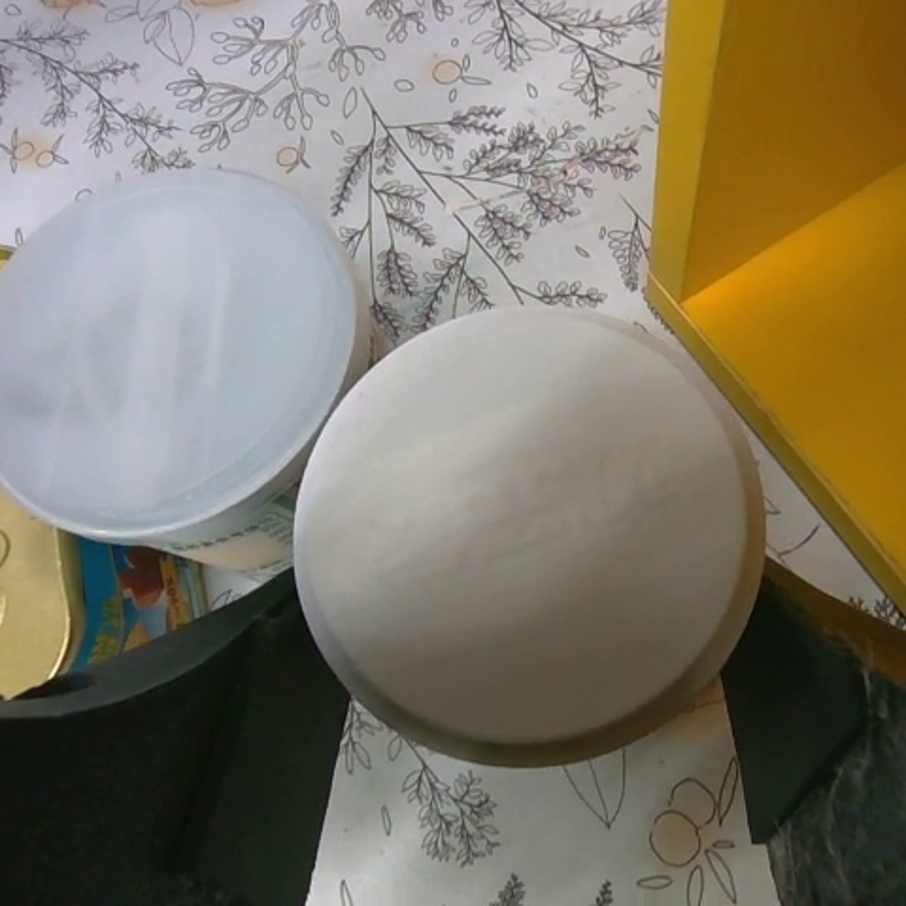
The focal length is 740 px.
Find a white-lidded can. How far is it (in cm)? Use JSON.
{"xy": [168, 344], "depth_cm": 12.2}
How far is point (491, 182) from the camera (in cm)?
20.9
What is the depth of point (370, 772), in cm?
16.3
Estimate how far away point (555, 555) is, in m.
0.096
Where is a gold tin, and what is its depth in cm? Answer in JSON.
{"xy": [4, 570], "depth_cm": 13.3}
